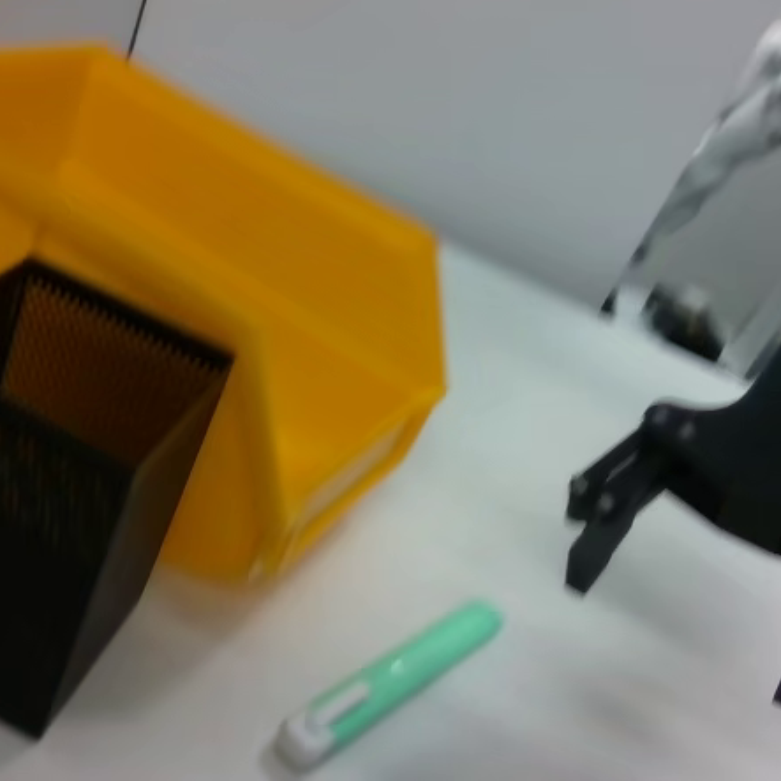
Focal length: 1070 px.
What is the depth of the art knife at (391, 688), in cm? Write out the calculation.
True span ~ 1.7 cm
Edges: (372, 661), (403, 704)
Span in the image = sqrt((403 - 372)**2 + (704 - 661)**2) = 53 px
Distance from the camera = focal length * true span / span in the image = 1070 * 1.7 / 53 = 34.3 cm
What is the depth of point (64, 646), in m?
0.294
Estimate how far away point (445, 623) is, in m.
0.409
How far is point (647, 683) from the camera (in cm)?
43.7
